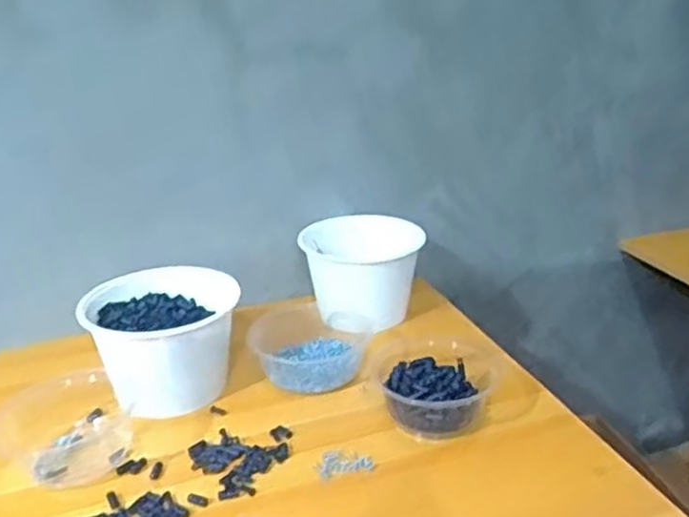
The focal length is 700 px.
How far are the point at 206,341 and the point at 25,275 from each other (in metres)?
0.288

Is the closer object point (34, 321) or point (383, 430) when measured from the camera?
point (383, 430)

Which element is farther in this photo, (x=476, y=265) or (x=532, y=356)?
(x=532, y=356)

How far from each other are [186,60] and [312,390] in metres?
0.402

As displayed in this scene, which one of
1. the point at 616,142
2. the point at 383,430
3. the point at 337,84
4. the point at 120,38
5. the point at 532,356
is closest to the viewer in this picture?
the point at 383,430

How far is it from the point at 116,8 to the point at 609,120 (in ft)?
2.164

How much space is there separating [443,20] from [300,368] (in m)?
0.463

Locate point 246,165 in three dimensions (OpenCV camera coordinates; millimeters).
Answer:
(-122, -116, 875)

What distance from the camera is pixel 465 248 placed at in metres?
0.989

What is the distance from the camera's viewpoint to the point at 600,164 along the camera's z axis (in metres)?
1.002

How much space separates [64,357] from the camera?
2.536 feet

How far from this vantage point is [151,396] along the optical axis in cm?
70.0

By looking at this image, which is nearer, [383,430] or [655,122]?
[383,430]

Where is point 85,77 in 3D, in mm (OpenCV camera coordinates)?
(-292, -204, 801)

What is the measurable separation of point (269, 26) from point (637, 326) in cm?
72.5

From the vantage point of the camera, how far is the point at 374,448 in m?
0.660

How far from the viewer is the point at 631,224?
3.532ft

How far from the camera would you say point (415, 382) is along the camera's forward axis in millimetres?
700

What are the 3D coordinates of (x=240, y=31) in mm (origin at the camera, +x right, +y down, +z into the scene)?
(-119, -260, 807)

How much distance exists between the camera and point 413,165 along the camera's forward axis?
937 mm

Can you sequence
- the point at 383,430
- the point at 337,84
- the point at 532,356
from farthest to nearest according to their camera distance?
the point at 532,356 > the point at 337,84 > the point at 383,430

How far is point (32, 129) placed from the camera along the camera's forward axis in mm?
814

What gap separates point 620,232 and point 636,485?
0.548 metres
